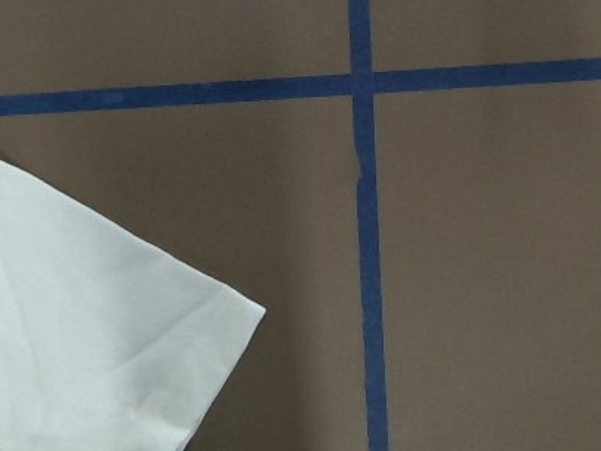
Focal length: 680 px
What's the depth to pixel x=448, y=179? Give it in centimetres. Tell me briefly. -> About 31.8 centimeters.
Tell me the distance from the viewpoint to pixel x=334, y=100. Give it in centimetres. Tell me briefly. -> About 32.1 centimeters.
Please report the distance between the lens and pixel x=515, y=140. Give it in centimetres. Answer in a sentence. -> Its depth is about 31.3 centimeters.
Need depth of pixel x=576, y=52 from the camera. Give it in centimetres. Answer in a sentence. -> Its depth is about 30.6 centimeters.
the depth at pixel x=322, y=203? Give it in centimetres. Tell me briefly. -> Roughly 32.7 centimeters from the viewpoint.
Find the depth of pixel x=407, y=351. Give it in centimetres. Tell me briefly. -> 32.8 centimeters or so.
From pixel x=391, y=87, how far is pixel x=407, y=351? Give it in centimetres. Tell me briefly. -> Close to 12.7 centimeters.
